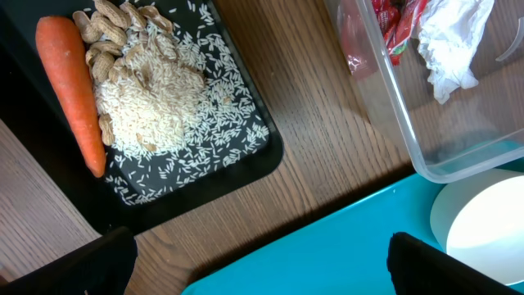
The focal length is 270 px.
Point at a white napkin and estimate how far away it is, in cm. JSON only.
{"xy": [453, 19], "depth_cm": 20.3}
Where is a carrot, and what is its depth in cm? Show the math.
Pixel: (60, 48)
Opposite edges: (50, 16), (103, 174)
Size in pixels = √((103 − 50)² + (174 − 16)²) = 167 px
Real size ≈ 13.3 cm
Distance from the camera = focal length × real size ÷ size in pixels = 270 × 13.3 ÷ 167 = 21.5 cm
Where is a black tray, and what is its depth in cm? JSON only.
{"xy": [31, 114], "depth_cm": 22.4}
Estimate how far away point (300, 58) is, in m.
0.236
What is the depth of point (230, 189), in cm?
24.3
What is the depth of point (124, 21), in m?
0.211
